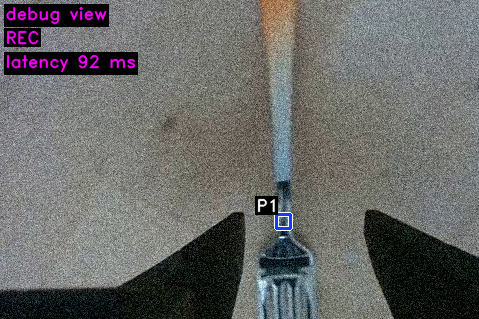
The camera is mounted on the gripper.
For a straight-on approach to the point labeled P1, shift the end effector 0.2 inches to the left and 0.3 inches down.
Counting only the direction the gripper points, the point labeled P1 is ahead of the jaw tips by 0.5 inches.
